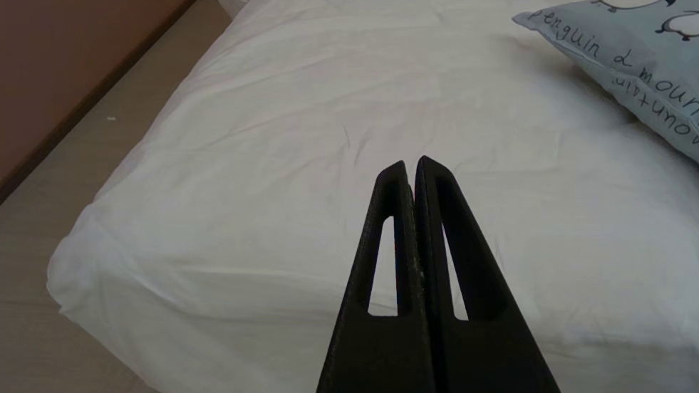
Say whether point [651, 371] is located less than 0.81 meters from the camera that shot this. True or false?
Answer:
True.
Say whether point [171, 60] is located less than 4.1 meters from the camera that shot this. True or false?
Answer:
True.
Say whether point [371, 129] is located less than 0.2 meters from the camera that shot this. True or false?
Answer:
False.
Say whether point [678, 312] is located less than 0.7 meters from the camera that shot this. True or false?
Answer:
True.
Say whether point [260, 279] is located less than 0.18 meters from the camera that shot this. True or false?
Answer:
False.
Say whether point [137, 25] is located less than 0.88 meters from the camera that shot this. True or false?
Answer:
False.
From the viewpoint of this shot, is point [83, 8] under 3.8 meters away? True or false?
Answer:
True.
